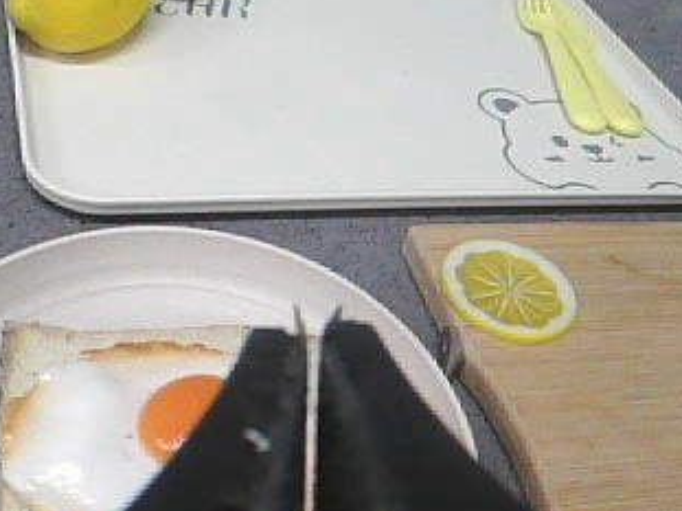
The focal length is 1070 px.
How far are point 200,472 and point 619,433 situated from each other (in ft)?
1.141

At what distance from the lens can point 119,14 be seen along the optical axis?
0.528m

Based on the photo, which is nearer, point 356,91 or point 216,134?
point 216,134

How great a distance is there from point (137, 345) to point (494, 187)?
0.744ft

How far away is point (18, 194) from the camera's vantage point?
0.460 m

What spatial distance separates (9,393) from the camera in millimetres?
351

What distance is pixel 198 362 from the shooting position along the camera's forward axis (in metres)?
0.377

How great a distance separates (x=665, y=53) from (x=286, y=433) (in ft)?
2.186

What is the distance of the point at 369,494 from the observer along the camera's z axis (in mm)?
87

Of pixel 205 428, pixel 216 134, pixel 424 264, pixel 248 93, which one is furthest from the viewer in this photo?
pixel 248 93

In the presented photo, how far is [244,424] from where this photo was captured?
98mm

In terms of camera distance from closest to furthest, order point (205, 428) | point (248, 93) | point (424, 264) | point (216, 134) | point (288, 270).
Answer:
point (205, 428) < point (288, 270) < point (424, 264) < point (216, 134) < point (248, 93)

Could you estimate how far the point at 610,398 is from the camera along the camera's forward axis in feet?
1.399

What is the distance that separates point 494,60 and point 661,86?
9.8cm

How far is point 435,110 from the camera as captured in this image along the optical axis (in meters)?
0.582

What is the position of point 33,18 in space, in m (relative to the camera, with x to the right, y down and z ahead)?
(-0.150, -0.115, 0.512)

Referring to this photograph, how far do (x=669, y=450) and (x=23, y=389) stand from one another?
234 mm

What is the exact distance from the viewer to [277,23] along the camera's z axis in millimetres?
618

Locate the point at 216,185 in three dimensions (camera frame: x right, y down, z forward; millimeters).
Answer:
(-57, -32, 490)

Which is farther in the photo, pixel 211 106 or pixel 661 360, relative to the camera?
pixel 211 106

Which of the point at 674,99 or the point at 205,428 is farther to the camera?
the point at 674,99

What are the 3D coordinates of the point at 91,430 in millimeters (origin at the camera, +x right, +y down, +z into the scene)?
(-79, 55, 344)

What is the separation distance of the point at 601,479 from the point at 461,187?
0.180m
